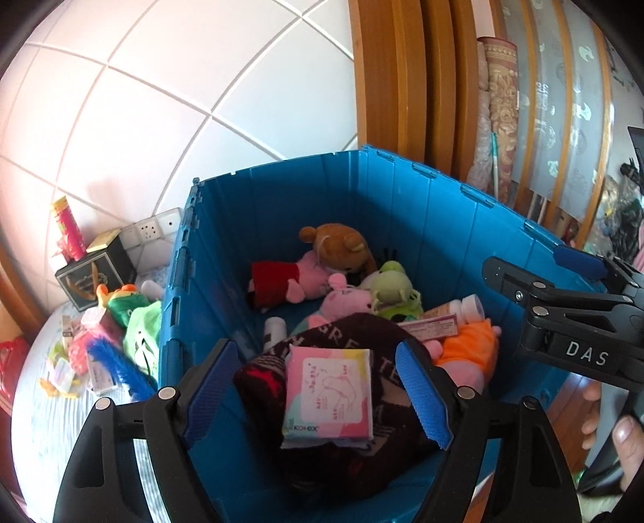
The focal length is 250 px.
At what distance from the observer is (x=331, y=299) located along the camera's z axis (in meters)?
0.425

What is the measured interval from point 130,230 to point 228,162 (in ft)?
1.313

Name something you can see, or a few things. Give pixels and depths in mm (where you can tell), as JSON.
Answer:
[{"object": "black box", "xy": [94, 276]}, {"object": "blue crate", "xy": [281, 192], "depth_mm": 526}, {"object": "dark cloth", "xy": [362, 334], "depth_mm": 245}, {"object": "red tube", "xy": [66, 227]}, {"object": "slim white box", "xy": [432, 328], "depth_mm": 293}, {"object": "green plush", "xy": [132, 309]}]

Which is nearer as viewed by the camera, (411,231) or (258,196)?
(411,231)

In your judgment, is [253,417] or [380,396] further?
[380,396]

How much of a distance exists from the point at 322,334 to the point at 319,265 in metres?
0.299

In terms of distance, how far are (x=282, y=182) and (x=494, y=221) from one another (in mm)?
422

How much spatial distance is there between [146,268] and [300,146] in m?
0.682

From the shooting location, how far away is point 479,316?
0.941 feet

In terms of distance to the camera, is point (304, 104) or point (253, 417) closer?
point (253, 417)

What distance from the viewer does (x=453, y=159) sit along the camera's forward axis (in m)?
0.772

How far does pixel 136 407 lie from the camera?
0.062 m

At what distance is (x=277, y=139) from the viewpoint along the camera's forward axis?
0.674 metres

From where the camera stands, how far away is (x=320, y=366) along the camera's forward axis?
197 mm

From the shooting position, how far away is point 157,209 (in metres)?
0.656

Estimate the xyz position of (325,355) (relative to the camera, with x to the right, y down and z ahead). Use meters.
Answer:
(0.007, 0.069, 0.202)

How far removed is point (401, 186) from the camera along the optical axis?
0.440m

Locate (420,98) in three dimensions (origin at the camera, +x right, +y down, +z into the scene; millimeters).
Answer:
(313, -534, 565)
